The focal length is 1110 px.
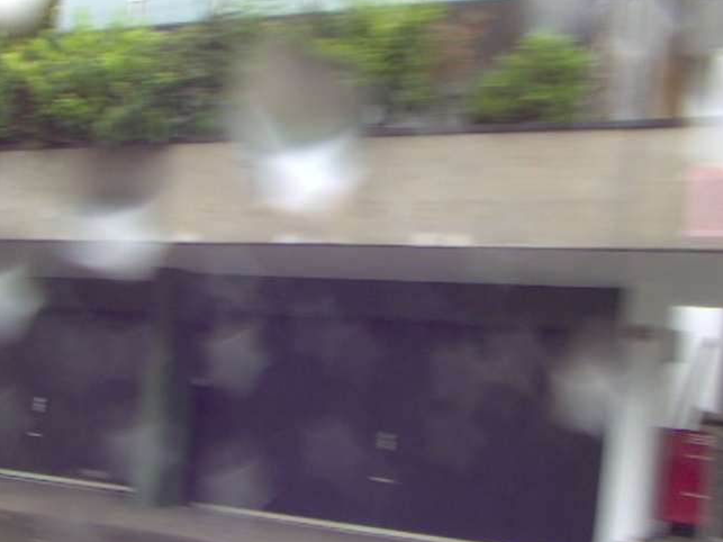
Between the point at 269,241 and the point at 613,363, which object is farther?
the point at 613,363

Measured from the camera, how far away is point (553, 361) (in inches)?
430

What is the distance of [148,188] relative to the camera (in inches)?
396

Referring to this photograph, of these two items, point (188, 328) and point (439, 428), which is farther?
point (188, 328)

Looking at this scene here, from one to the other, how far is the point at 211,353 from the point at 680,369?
4970 millimetres

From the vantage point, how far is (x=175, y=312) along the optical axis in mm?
11964

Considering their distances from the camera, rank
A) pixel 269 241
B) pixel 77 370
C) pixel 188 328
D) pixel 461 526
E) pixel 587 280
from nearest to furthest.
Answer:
pixel 269 241 < pixel 587 280 < pixel 461 526 < pixel 188 328 < pixel 77 370

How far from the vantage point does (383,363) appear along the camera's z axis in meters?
11.5

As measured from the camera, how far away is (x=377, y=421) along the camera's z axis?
11.5 metres

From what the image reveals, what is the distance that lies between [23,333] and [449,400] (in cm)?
605

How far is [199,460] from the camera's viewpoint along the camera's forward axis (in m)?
12.1

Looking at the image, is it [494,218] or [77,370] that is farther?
[77,370]

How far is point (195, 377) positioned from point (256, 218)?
3.30 meters

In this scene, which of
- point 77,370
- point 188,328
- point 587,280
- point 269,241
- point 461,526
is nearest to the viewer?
point 269,241

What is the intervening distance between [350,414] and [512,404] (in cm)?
174

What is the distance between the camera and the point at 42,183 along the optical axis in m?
10.6

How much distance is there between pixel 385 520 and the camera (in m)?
11.2

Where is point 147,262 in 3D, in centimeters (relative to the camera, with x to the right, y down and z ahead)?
(-223, -8, 1155)

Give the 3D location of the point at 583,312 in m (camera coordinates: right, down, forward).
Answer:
(2.04, 0.38, 10.57)

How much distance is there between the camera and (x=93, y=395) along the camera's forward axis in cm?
1356

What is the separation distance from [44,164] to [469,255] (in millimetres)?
4172

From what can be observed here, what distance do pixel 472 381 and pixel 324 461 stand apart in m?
1.78

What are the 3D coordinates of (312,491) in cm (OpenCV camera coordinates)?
(-52, 224, 1153)
